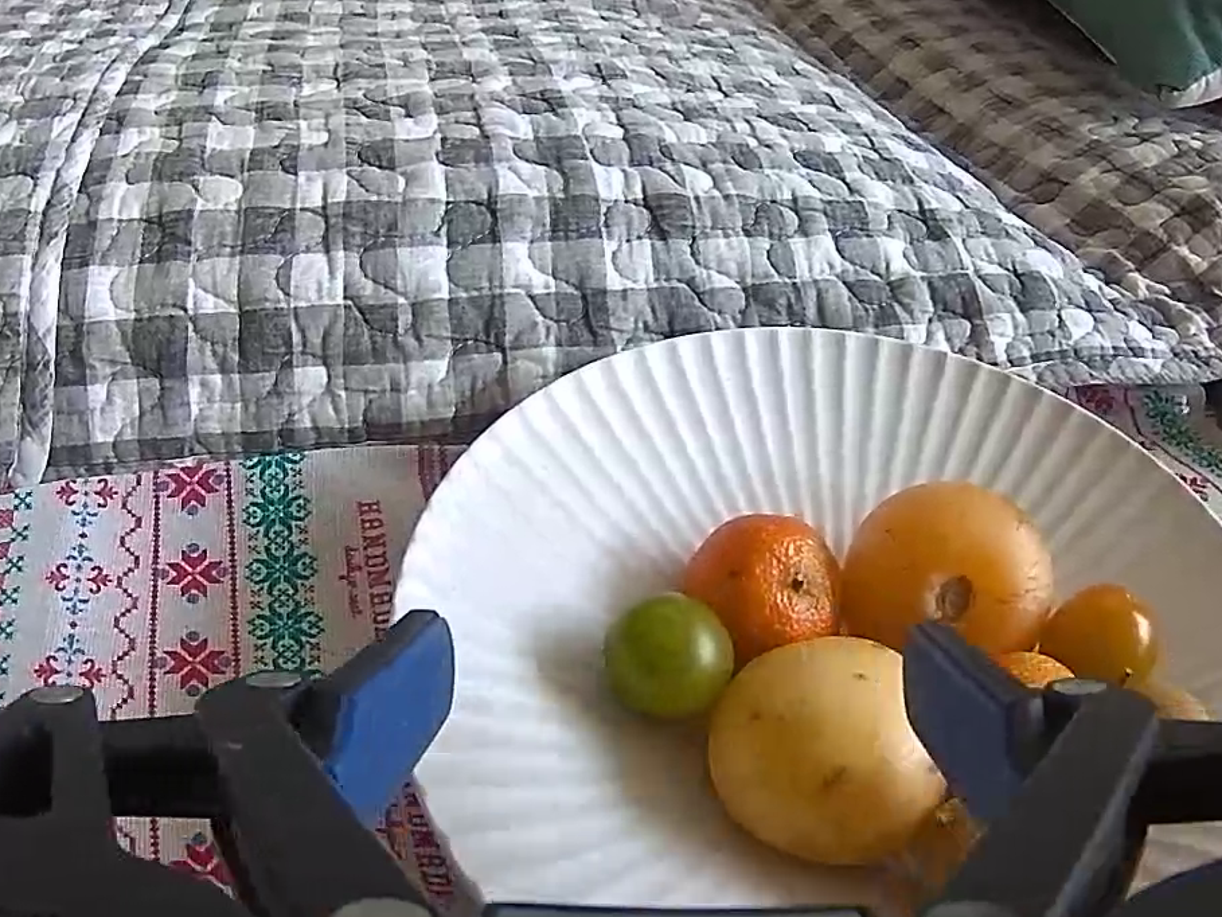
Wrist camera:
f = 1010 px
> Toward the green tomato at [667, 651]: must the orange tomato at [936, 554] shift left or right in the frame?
left
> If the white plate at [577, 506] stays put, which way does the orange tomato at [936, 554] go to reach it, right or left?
left
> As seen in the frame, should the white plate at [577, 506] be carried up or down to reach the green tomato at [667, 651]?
down
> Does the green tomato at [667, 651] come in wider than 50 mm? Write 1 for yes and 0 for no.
0
